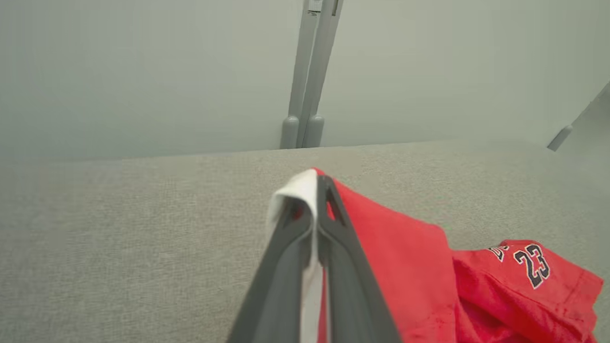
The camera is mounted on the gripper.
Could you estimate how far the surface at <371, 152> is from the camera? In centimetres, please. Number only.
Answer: 44.5
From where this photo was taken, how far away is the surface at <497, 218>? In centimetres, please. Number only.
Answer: 37.0
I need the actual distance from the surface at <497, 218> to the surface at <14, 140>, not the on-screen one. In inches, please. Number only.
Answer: 32.5
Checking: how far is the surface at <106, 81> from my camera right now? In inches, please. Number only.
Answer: 19.3
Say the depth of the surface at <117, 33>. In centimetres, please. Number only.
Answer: 44.7
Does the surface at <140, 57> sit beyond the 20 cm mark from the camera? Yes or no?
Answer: yes
